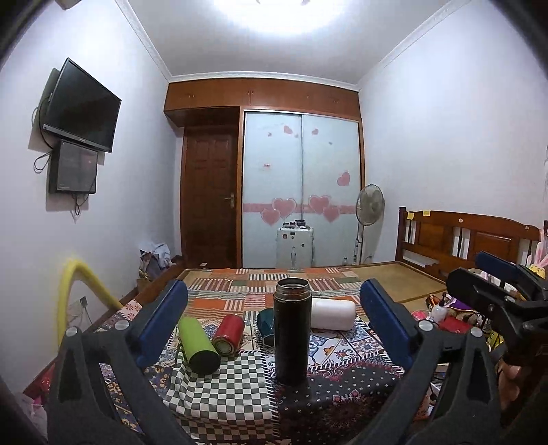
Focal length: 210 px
Comparing the dark teal cup near (266, 323) and the tall black flask cup near (291, 330), the more distant object is the dark teal cup.
The white cup near (333, 313) and the dark teal cup near (266, 323) sit about 7 inches from each other.
Of the white cup near (333, 313) and the green cup near (198, 344), the shallower in depth is the green cup.
The range from the camera to the red cup near (228, 334) is 16 inches.
